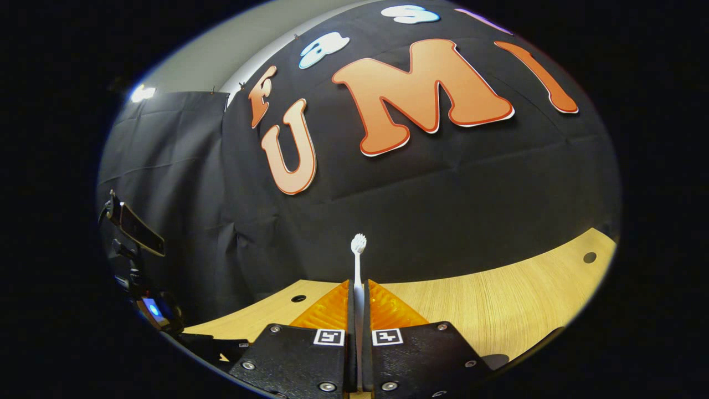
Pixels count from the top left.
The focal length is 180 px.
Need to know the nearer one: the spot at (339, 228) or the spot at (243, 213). spot at (339, 228)
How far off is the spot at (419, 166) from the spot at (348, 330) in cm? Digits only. 34.8
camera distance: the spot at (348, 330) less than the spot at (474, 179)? yes
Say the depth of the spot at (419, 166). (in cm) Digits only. 34.8
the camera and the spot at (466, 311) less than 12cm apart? no
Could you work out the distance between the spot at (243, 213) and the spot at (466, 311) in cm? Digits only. 92.4
